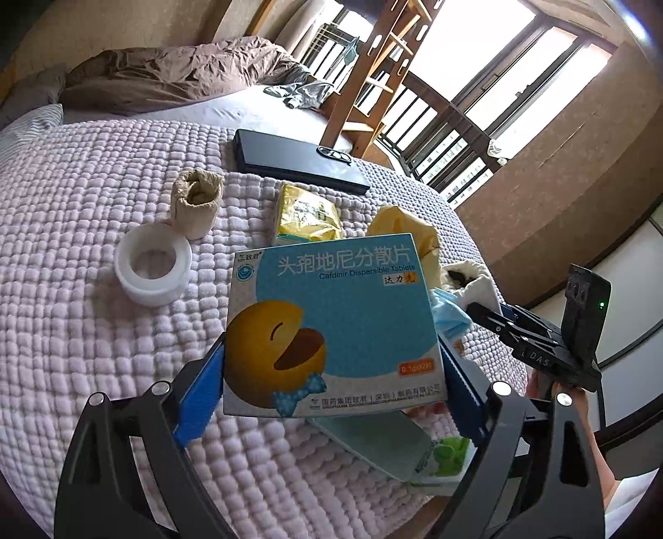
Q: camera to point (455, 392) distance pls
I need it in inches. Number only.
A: 3.0
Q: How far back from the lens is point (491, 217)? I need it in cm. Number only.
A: 100.8
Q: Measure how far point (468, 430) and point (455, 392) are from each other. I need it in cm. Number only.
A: 1.6
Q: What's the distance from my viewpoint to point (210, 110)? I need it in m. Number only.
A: 0.836
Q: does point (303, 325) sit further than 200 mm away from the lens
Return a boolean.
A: false
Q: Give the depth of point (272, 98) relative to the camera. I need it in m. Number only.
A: 1.219
